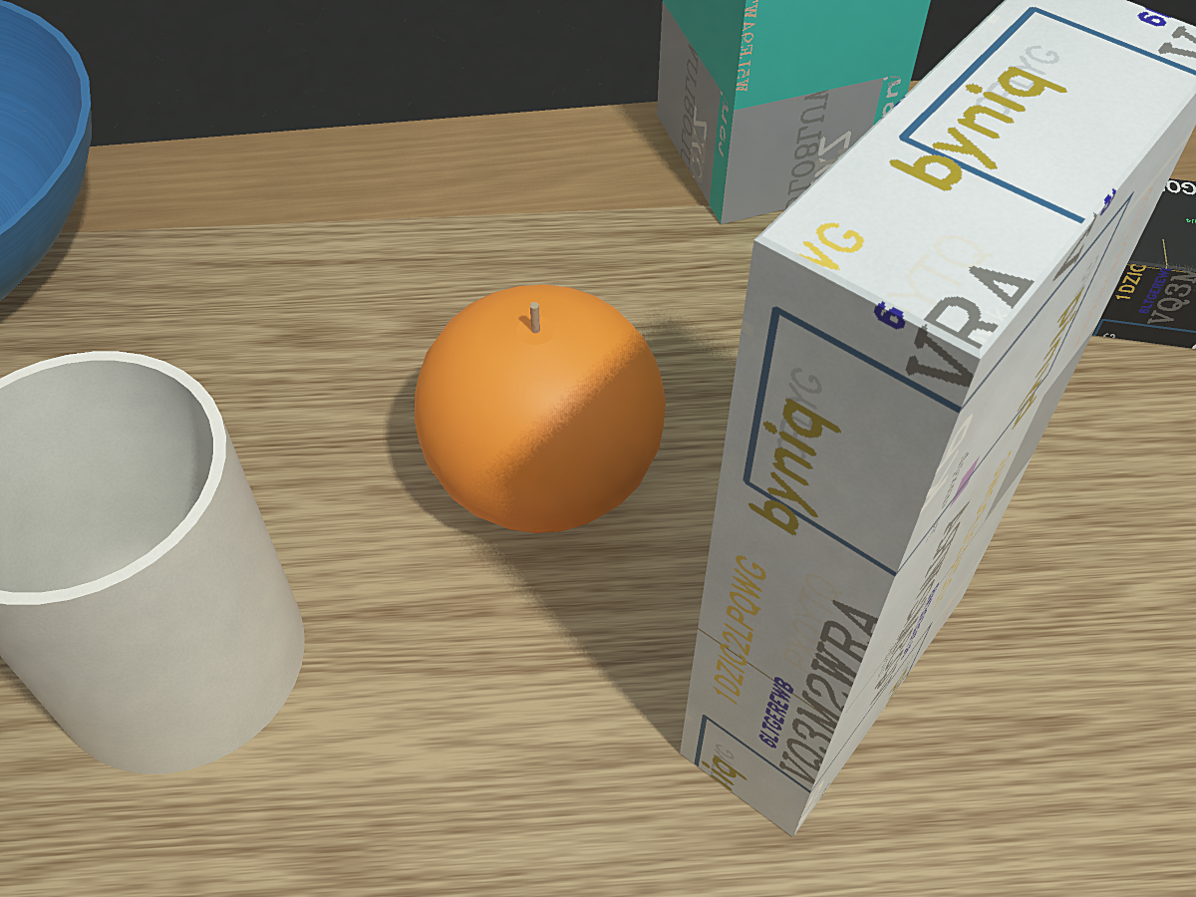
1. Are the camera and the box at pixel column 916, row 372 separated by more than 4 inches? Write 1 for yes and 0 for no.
1
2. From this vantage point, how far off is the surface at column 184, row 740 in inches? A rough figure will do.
13
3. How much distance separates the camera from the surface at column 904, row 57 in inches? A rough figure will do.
17
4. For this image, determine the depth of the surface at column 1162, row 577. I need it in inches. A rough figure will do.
15
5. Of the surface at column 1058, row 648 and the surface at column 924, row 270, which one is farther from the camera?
surface at column 1058, row 648
